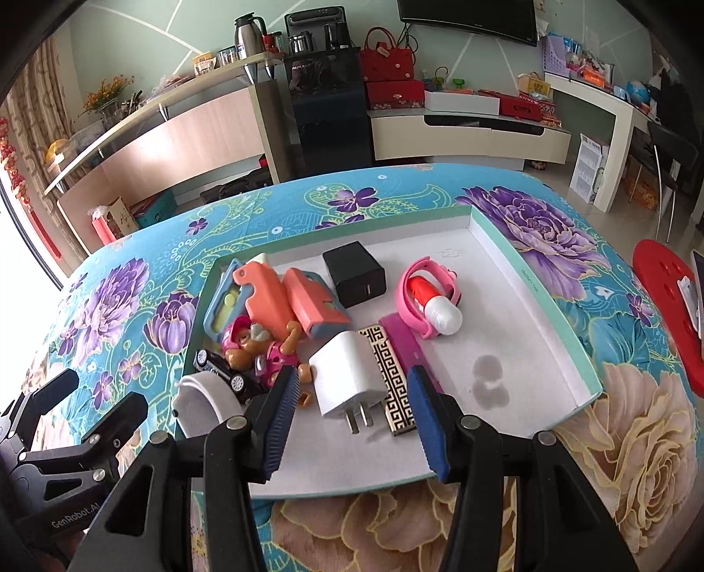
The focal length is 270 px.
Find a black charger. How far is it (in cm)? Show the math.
Pixel: (357, 276)
Opposite edges: (332, 281), (379, 264)
Apparent size = √((379 - 332)² + (281 - 264)²) = 50 px
Actual size ≈ 4.0 cm
Depth = focal length · actual size / apparent size = 270 · 4.0 / 50 = 21.6 cm
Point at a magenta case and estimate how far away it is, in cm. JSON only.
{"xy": [401, 338], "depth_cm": 19.0}
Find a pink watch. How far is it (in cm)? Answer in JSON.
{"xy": [409, 312], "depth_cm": 18.9}
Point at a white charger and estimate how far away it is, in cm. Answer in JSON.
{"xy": [348, 382], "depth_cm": 14.7}
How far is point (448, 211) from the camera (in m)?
0.268
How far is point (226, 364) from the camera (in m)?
0.174
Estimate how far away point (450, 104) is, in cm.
101.3
